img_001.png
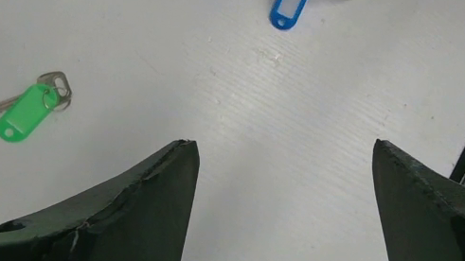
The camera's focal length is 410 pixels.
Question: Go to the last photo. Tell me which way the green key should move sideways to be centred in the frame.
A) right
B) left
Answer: A

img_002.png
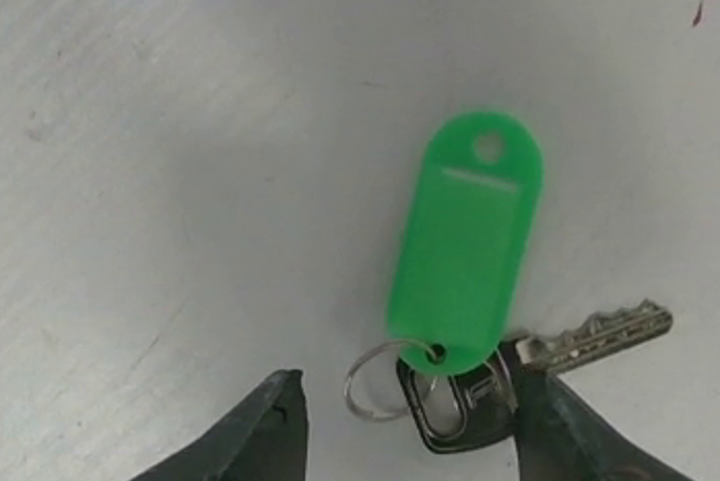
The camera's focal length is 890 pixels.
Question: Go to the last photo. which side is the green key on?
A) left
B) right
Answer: B

